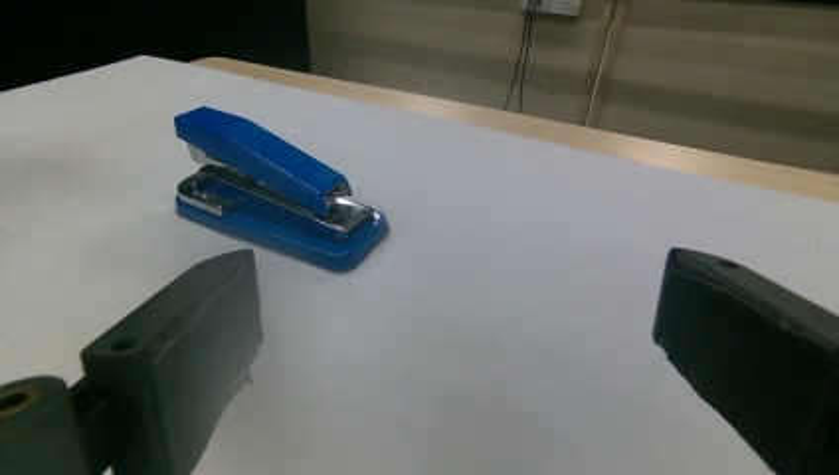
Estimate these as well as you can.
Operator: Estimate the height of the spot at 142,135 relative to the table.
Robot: 0.0 cm
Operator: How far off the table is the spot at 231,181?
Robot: 2.5 cm
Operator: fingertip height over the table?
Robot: 8.0 cm
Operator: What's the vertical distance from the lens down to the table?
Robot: 15.4 cm
